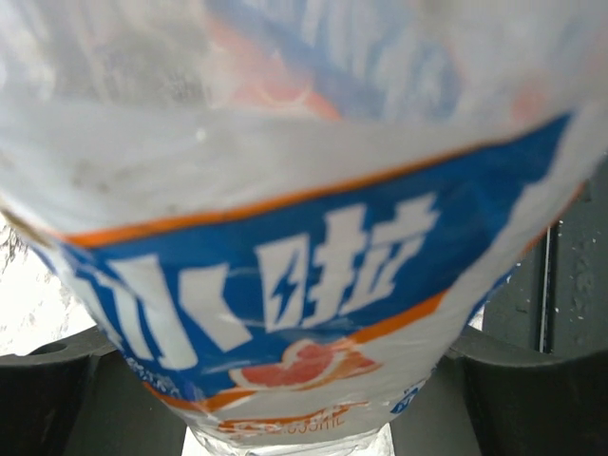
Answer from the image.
Are the camera and the surface at (557, 244) separated by more than 4.6 inches? Write 1 for yes and 0 for no. -> 1
Let me know the depth of the surface at (565, 229). [inches] -> About 9.3 inches.
Compare the surface at (535, 344) with the surface at (35, 310): which one is closer to the camera? -> The surface at (535, 344), it seems.
Now find how far the surface at (535, 344) is from the surface at (504, 295). [inches] -> Just about 1.3 inches.
